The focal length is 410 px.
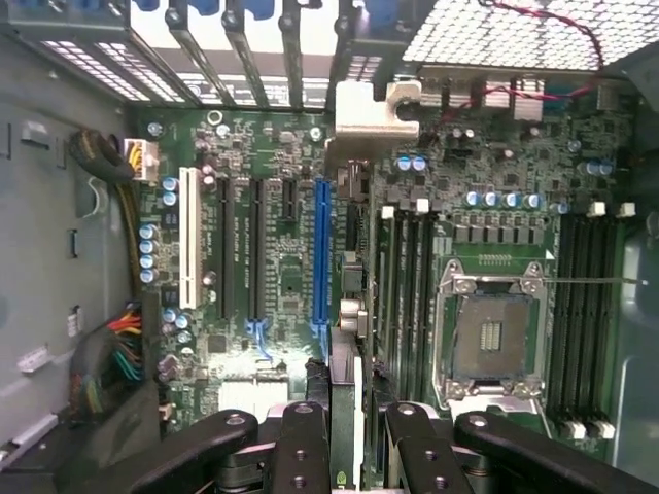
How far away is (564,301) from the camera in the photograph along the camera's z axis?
27.2cm

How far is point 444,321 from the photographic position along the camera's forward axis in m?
0.270

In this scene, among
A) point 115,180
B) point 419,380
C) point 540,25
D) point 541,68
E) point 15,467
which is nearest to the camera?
point 15,467

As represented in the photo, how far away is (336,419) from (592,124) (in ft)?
0.858

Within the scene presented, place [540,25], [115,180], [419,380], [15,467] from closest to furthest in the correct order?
[15,467], [540,25], [115,180], [419,380]

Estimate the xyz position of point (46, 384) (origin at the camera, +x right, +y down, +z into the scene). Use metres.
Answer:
(-0.125, 0.059, 0.178)

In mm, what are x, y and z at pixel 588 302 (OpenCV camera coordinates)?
(175, 34, 271)

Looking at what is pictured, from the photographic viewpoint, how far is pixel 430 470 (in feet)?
0.255

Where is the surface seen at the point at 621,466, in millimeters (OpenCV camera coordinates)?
(200, 147, 274)

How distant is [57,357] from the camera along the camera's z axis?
18.6cm

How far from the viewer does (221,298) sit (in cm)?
25.4

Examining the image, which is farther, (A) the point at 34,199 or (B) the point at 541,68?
(B) the point at 541,68

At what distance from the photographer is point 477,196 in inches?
10.28

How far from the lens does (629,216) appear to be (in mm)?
262

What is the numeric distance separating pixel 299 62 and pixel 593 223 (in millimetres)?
215

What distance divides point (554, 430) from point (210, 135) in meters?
0.302

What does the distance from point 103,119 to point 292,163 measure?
0.358 feet

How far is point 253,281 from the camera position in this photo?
10.02 inches

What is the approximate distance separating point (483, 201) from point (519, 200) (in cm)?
2.6

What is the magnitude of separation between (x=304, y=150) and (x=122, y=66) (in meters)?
0.111

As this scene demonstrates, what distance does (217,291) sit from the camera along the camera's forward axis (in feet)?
0.842

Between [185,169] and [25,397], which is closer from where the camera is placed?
[25,397]

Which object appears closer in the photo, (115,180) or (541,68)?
(115,180)
